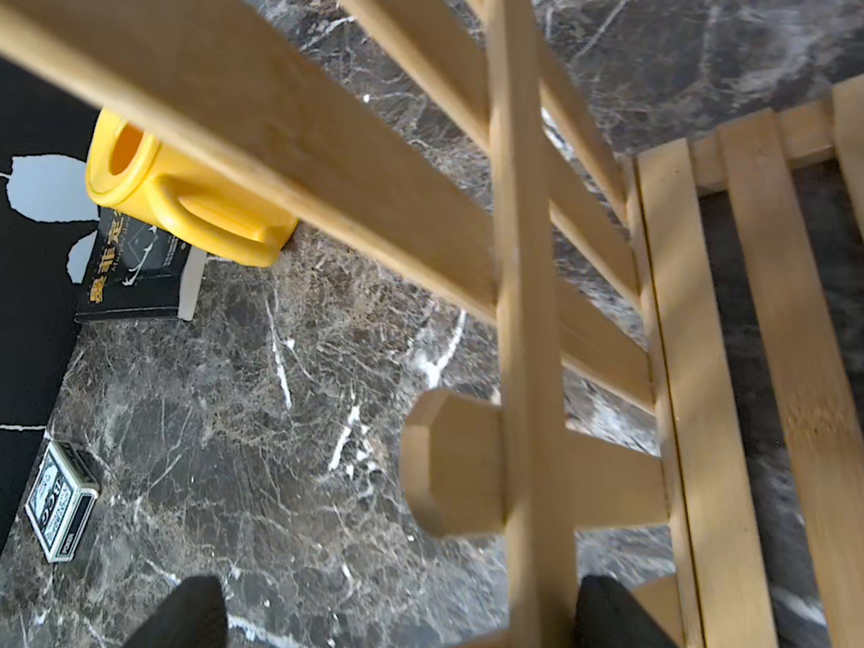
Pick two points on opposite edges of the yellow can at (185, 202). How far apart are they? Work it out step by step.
Physical span: about 13.7 cm
Edges: (89, 149), (278, 254)
Span in the image = sqrt((278 - 89)^2 + (254 - 149)^2) = 216 px
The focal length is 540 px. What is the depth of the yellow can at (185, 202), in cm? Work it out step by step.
Distance = focal length * physical span / span in the image = 540 * 13.7 / 216 = 34.2 cm
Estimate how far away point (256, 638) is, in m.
0.32
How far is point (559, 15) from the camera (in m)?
0.30
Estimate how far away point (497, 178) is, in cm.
10.6
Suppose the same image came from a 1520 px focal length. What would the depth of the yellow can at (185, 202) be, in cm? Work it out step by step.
Distance = focal length * physical span / span in the image = 1520 * 13.7 / 216 = 96.4 cm
